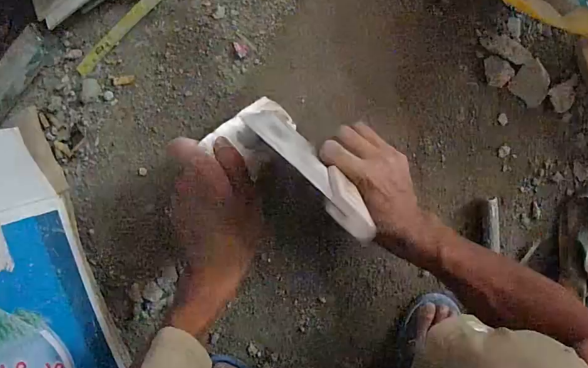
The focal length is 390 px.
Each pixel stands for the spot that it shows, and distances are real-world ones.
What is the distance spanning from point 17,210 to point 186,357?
27.7 centimetres

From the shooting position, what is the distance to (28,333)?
309 millimetres

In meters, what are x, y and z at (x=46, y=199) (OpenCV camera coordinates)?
(-0.297, 0.013, 0.397)

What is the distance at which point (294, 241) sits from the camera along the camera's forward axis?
484mm

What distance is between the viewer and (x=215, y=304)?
0.320 m

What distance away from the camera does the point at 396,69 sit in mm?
458

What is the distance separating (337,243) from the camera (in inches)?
19.07

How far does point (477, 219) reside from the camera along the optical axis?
0.467 meters

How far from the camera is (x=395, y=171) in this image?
0.366 metres

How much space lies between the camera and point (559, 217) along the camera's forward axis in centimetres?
46.0

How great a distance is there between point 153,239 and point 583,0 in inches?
24.53

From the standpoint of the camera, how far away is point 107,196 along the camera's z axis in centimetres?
47.4

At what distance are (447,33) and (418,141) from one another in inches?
5.88

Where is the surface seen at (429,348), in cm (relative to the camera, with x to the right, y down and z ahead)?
(8.6, 10.0, 21.6)

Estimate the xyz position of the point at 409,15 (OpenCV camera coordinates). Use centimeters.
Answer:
(14.8, -21.7, 44.7)

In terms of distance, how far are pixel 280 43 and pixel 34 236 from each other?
1.211ft

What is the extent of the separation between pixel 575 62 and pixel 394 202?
14.88 inches
